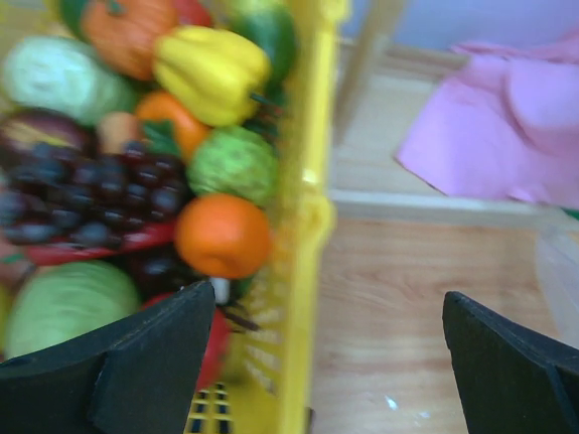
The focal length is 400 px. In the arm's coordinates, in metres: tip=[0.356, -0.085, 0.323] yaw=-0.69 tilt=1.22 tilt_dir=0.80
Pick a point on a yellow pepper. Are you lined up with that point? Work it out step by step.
Yellow pepper: at (209, 70)
Where the gripper would land if lowered straight down: (301, 320)
Gap right in the picture ≈ -0.075 m
Gap up in the picture ≈ 0.198 m
Picture right, in the arm's axes = (cos(yaw), sin(yaw)) = (cos(-0.69), sin(-0.69)) = (0.771, -0.637)
Picture up, in the arm's axes = (-sin(yaw), cos(yaw)) = (0.637, 0.771)
Move = gap right × picture right + gap up × picture up = -0.075 × (0.771, -0.637) + 0.198 × (0.637, 0.771) = (0.068, 0.200) m
Target = tip + move = (0.356, -0.085) + (0.068, 0.200) = (0.424, 0.115) m
Distance to move = √(0.068² + 0.200²) = 0.211 m
Lined up (within 0.02 m)? 0.211 ≥ 0.02, so no
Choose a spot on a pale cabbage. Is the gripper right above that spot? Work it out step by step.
Pale cabbage: at (60, 76)
Where the gripper would land if lowered straight down: (301, 320)
Gap right in the picture ≈ -0.204 m
Gap up in the picture ≈ 0.209 m
Picture right, in the arm's axes = (cos(yaw), sin(yaw)) = (cos(-0.69), sin(-0.69)) = (0.771, -0.637)
Picture up, in the arm's axes = (-sin(yaw), cos(yaw)) = (0.637, 0.771)
Move = gap right × picture right + gap up × picture up = -0.204 × (0.771, -0.637) + 0.209 × (0.637, 0.771) = (-0.024, 0.291) m
Target = tip + move = (0.356, -0.085) + (-0.024, 0.291) = (0.332, 0.206) m
Distance to move = √((-0.024)² + 0.291²) = 0.292 m
Lined up (within 0.02 m)? 0.292 ≥ 0.02, so no
